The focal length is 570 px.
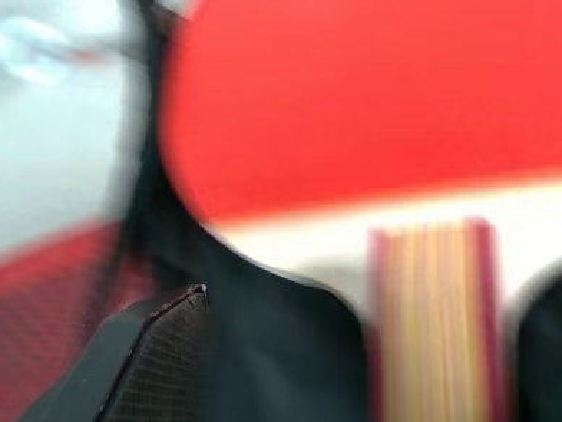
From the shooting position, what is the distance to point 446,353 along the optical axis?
120 mm

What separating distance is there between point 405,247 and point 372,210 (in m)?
0.01

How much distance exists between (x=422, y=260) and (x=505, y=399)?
37mm

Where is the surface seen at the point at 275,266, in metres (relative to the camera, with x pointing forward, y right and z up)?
(0.146, -0.001, -0.014)

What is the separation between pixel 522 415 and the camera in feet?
0.37

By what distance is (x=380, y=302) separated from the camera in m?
0.13

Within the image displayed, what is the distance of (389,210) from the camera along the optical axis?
142 mm

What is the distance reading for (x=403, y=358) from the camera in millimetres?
123

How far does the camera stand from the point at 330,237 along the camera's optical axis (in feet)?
0.47

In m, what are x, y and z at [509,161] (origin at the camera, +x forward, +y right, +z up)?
(0.135, 0.057, 0.012)

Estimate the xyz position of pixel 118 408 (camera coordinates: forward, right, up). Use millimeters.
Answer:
(66, -19, -23)

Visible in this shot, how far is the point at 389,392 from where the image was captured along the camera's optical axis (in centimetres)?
12.2

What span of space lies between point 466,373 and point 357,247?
41mm

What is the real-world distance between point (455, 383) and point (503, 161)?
56 mm

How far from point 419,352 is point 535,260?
0.110ft

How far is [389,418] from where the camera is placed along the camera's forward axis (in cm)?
12.0

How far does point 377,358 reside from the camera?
0.13 meters
